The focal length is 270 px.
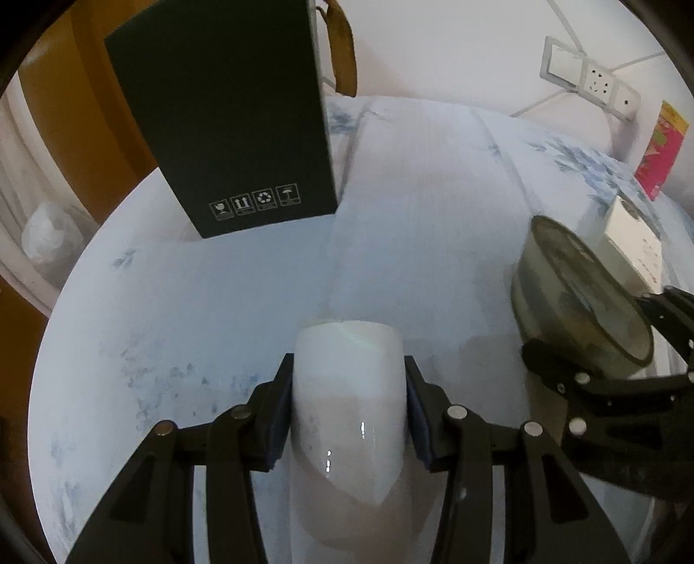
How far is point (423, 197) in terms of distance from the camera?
0.188 m

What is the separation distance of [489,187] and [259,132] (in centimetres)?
18.6

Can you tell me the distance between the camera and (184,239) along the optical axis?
0.617 feet

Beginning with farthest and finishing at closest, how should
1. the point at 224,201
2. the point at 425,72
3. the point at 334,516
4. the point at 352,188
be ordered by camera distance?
1. the point at 425,72
2. the point at 352,188
3. the point at 224,201
4. the point at 334,516

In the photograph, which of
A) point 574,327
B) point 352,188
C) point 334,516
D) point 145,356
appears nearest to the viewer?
point 334,516

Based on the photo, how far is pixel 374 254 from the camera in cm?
16.1

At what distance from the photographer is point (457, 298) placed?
0.140m

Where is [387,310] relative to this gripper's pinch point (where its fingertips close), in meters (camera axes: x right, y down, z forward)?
(0.022, -0.026, 0.009)

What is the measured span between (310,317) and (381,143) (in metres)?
0.199

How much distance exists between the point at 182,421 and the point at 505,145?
1.286 ft

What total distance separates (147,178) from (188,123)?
260 mm

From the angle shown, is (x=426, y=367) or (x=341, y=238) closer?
(x=426, y=367)

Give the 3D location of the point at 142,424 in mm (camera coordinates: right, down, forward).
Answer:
(-121, 78, 110)

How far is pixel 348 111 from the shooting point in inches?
11.71

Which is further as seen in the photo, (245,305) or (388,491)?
(245,305)

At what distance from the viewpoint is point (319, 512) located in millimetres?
64

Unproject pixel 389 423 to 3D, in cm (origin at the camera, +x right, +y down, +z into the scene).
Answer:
(1.4, 4.2, 7.9)

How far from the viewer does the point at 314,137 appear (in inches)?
5.46

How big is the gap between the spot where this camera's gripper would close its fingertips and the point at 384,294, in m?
0.043

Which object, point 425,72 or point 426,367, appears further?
point 425,72

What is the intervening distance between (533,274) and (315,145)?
0.474 ft

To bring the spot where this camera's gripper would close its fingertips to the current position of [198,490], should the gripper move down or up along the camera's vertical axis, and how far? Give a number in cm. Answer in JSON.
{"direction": "down", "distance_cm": 6.5}

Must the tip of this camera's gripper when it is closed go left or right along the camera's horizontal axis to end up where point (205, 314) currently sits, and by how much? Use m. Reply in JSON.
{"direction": "left", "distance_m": 0.085}

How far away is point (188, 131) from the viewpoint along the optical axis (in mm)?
115

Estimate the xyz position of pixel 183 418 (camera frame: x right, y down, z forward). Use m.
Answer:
(-0.088, 0.067, 0.113)

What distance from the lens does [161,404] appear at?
0.117 m

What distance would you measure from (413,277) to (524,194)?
0.499 ft
